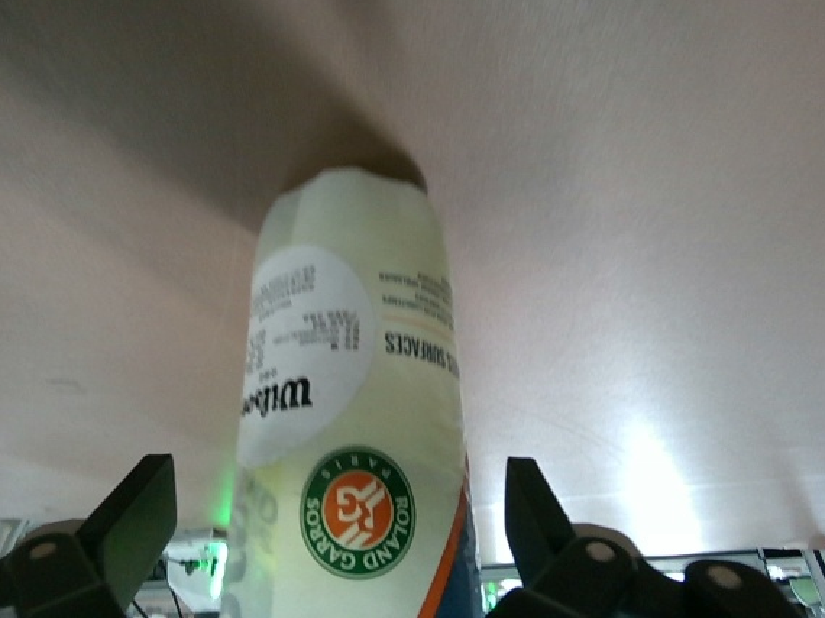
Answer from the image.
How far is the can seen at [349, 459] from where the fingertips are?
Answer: The gap from the gripper tips to the can seen at [349, 459] is around 24mm.
